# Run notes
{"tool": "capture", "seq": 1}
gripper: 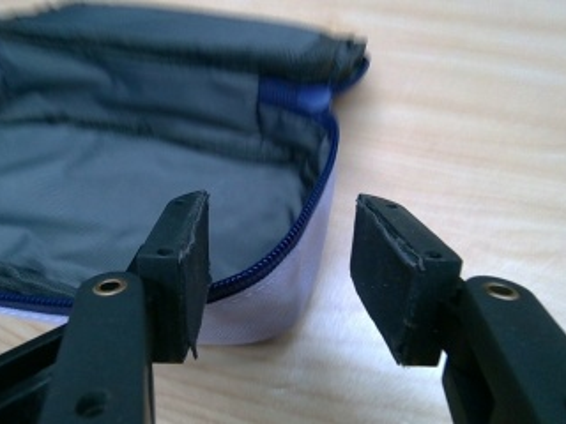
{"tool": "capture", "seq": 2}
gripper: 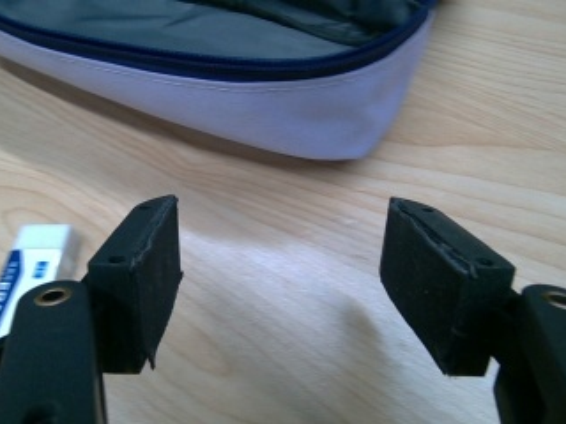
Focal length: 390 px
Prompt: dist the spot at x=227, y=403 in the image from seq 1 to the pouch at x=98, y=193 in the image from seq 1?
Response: Roughly 10.7 cm

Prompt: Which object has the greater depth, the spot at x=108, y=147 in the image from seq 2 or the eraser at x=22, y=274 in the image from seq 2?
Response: The spot at x=108, y=147 in the image from seq 2

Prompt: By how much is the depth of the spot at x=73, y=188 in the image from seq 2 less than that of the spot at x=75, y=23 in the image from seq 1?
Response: 4.6 cm

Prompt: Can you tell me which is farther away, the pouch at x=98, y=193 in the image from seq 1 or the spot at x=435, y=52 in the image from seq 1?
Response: The spot at x=435, y=52 in the image from seq 1

